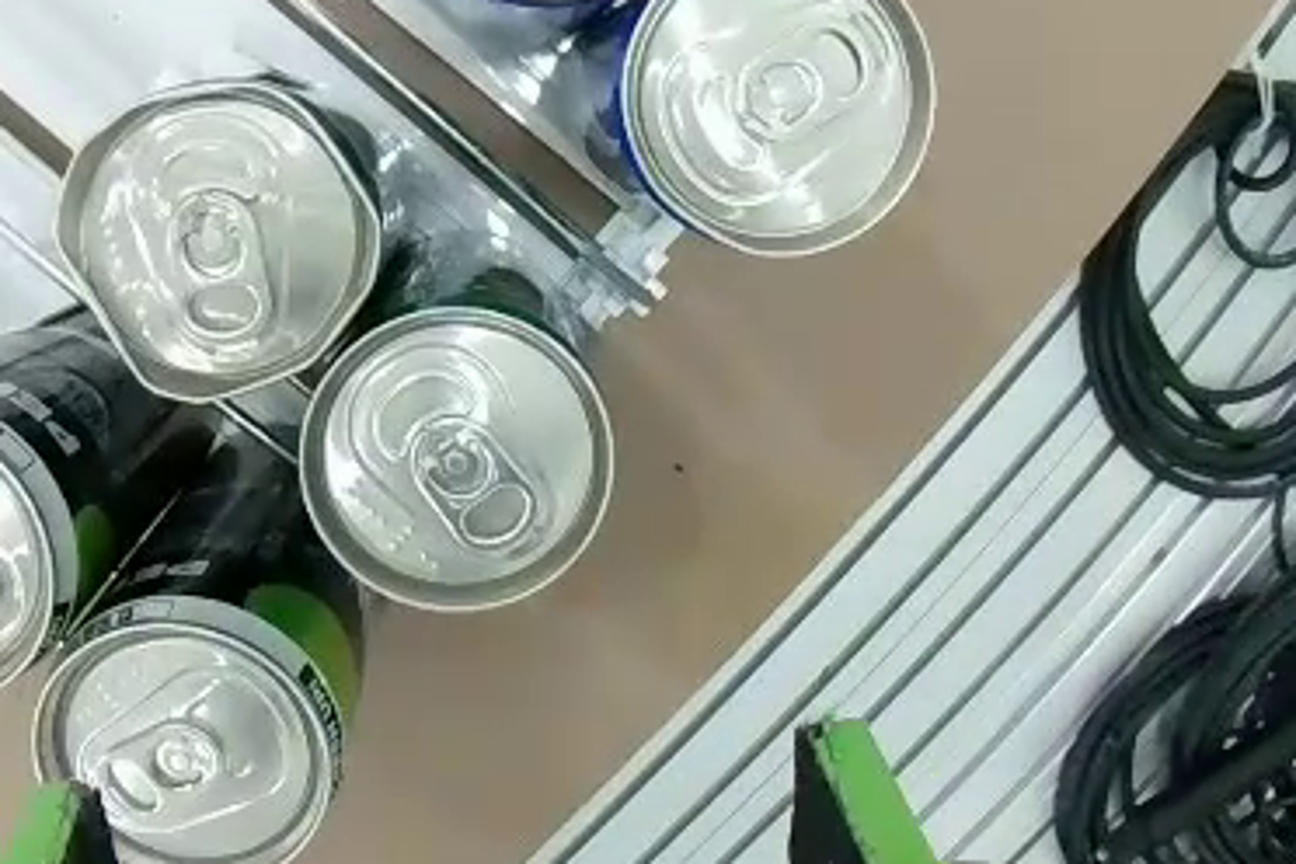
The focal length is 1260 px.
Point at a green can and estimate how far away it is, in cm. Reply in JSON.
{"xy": [203, 698], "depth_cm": 20.5}
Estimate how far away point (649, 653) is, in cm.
36.3
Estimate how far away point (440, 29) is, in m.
0.32
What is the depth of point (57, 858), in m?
0.12
